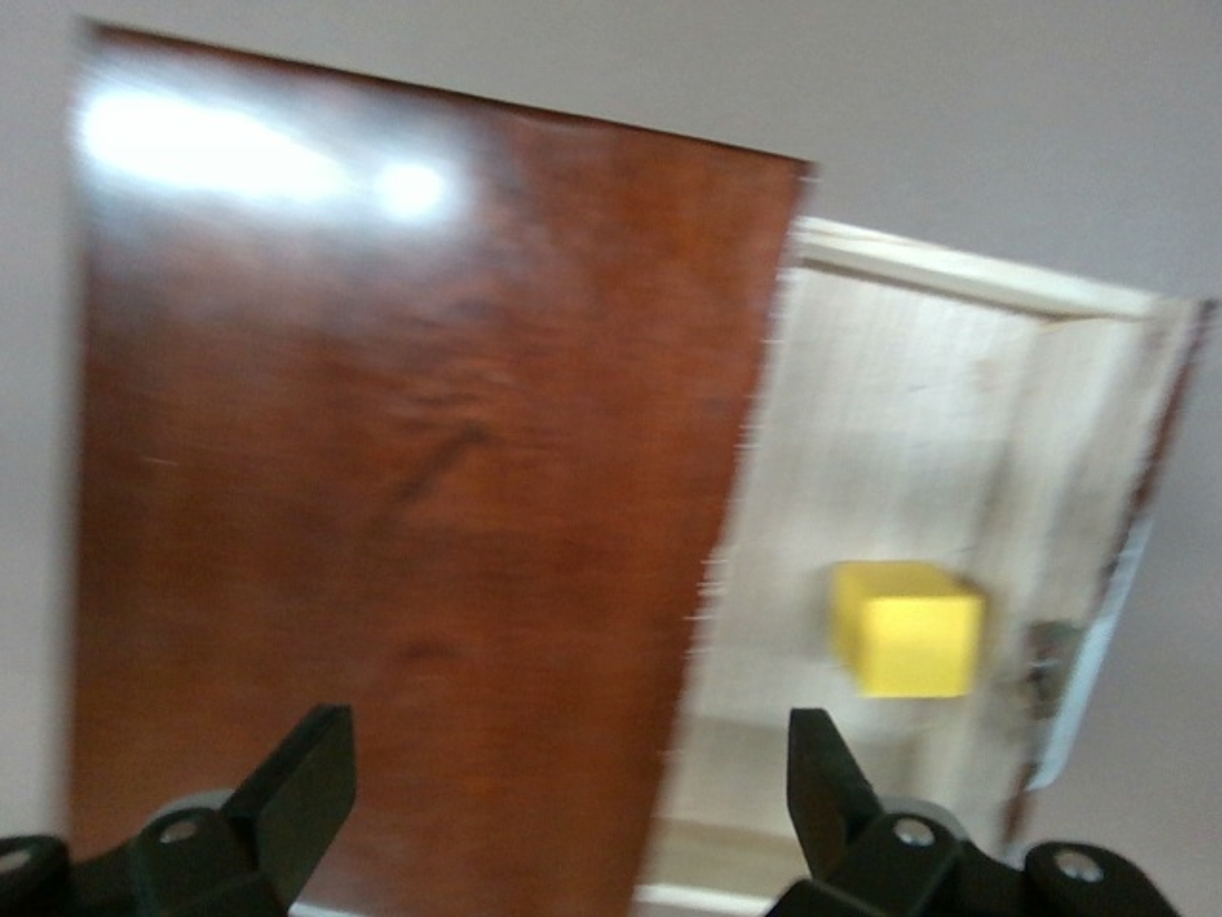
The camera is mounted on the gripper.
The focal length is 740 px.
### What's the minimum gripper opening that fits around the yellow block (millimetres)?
approx. 69 mm

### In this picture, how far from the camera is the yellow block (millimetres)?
approx. 332 mm

